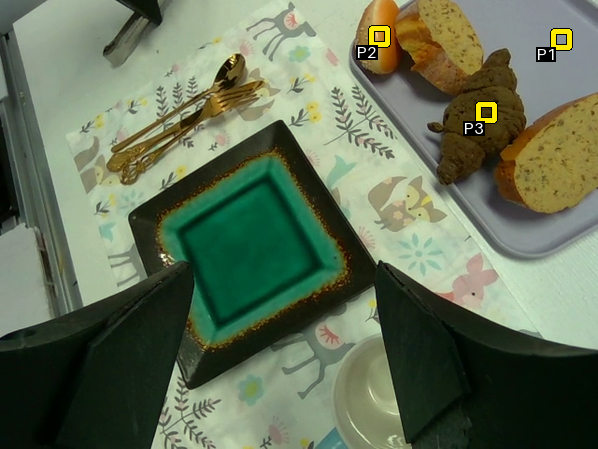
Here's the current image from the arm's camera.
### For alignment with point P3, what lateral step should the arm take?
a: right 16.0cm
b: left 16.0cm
a

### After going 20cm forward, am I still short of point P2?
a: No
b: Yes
b

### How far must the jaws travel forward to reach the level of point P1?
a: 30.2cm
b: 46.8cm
a

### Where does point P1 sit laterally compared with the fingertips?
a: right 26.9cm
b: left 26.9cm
a

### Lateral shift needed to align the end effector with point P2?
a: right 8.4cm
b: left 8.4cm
a

